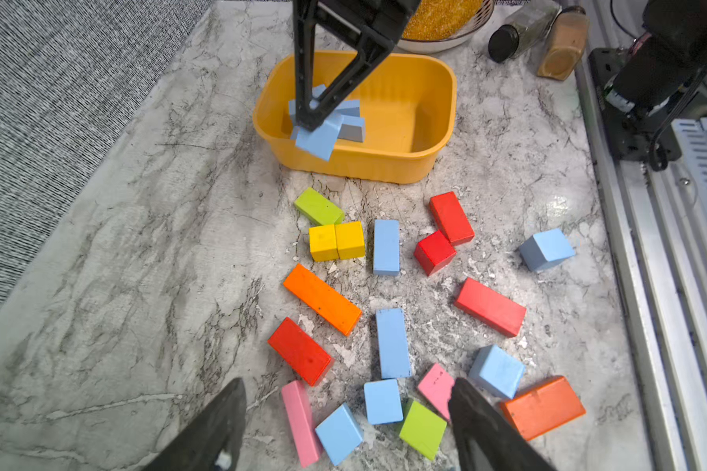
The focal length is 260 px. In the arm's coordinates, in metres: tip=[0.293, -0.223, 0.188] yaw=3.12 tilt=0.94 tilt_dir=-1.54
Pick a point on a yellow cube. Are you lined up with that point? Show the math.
Yellow cube: at (351, 245)
Spot straight below the gripper: (357, 385)
Error right in the image ~ -0.001 m
Error up in the image ~ 0.124 m
Image right, in the arm's axes = (cos(yaw), sin(yaw)) = (cos(3.12), sin(3.12)) = (-1.000, 0.022)
Image up, in the arm's axes = (-sin(yaw), cos(yaw)) = (-0.022, -1.000)
Move = error right * image right + error up * image up = -0.001 * (-1.000, 0.022) + 0.124 * (-0.022, -1.000) = (-0.002, -0.124) m
Goal = tip + move = (0.293, -0.223) + (-0.002, -0.124) = (0.291, -0.347) m
Length of the move = sqrt((-0.002)**2 + (-0.124)**2) = 0.124 m
Lined up (within 0.02 m)? 0.124 >= 0.02, so no
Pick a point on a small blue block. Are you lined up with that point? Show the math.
Small blue block: at (340, 434)
Spot straight below the gripper: (357, 385)
Error right in the image ~ -0.013 m
Error up in the image ~ -0.032 m
Image right, in the arm's axes = (cos(yaw), sin(yaw)) = (cos(3.12), sin(3.12)) = (-1.000, 0.022)
Image up, in the arm's axes = (-sin(yaw), cos(yaw)) = (-0.022, -1.000)
Move = error right * image right + error up * image up = -0.013 * (-1.000, 0.022) + (-0.032) * (-0.022, -1.000) = (0.014, 0.032) m
Goal = tip + move = (0.293, -0.223) + (0.014, 0.032) = (0.307, -0.191) m
Length of the move = sqrt(0.014**2 + 0.032**2) = 0.035 m
Lined up (within 0.02 m)? 0.035 >= 0.02, so no
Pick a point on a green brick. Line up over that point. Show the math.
Green brick: at (322, 212)
Spot straight below the gripper: (357, 385)
Error right in the image ~ -0.035 m
Error up in the image ~ 0.172 m
Image right, in the arm's axes = (cos(yaw), sin(yaw)) = (cos(3.12), sin(3.12)) = (-1.000, 0.022)
Image up, in the arm's axes = (-sin(yaw), cos(yaw)) = (-0.022, -1.000)
Move = error right * image right + error up * image up = -0.035 * (-1.000, 0.022) + 0.172 * (-0.022, -1.000) = (0.031, -0.173) m
Goal = tip + move = (0.293, -0.223) + (0.031, -0.173) = (0.324, -0.396) m
Length of the move = sqrt(0.031**2 + (-0.173)**2) = 0.176 m
Already lined up (within 0.02 m)? 0.176 >= 0.02, so no
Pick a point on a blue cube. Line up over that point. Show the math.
Blue cube: at (545, 250)
Spot straight below the gripper: (357, 385)
Error right in the image ~ 0.189 m
Error up in the image ~ 0.110 m
Image right, in the arm's axes = (cos(yaw), sin(yaw)) = (cos(3.12), sin(3.12)) = (-1.000, 0.022)
Image up, in the arm's axes = (-sin(yaw), cos(yaw)) = (-0.022, -1.000)
Move = error right * image right + error up * image up = 0.189 * (-1.000, 0.022) + 0.110 * (-0.022, -1.000) = (-0.191, -0.106) m
Goal = tip + move = (0.293, -0.223) + (-0.191, -0.106) = (0.102, -0.329) m
Length of the move = sqrt((-0.191)**2 + (-0.106)**2) = 0.218 m
Already lined up (within 0.02 m)? 0.218 >= 0.02, so no
